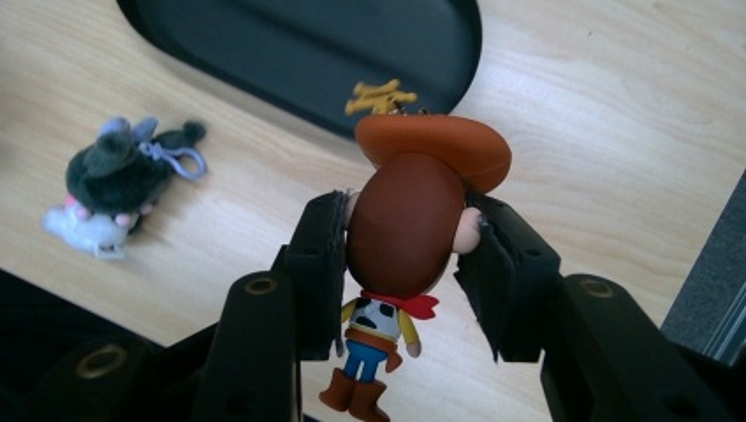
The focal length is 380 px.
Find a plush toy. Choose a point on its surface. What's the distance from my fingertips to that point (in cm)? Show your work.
Where the fingertips would meet: pixel (402, 233), depth ≈ 11.2 cm
Plush toy: pixel (122, 169), depth ≈ 26.5 cm
Forward = object depth - fingertip depth = 26.5 - 11.2 = 15.3 cm
Right of the fingertips ≈ -18.3 cm
Down from the fingertips ≈ -3.5 cm
Distance = √(forward² + right² + down²) = √(15.3² + (-18.3)² + (-3.5)²) = 24.1 cm
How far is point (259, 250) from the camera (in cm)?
32.6
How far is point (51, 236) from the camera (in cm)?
33.7
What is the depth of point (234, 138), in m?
0.322
